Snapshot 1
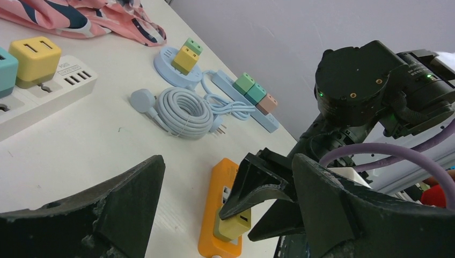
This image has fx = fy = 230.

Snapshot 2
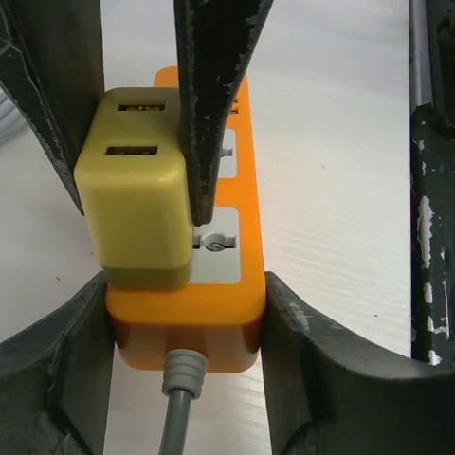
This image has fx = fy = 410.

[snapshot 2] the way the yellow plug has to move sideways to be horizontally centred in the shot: right.
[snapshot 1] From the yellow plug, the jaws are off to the right as seen in the photo.
